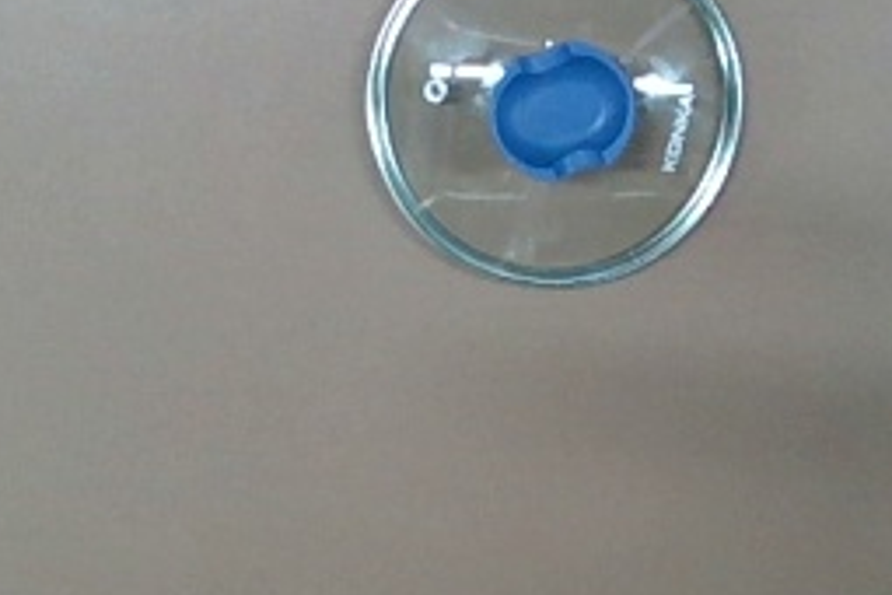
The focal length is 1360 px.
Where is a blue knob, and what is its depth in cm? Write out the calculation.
Position in the image: (561, 96)
Endpoints: (494, 132), (631, 89)
Apparent size = sqrt((631 - 494)^2 + (132 - 89)^2) = 144 px
Physical size ≈ 6.1 cm
Distance = focal length * physical size / apparent size = 1360 * 6.1 / 144 = 57.6 cm
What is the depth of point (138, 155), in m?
0.637
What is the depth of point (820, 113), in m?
0.632
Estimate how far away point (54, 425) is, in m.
0.655
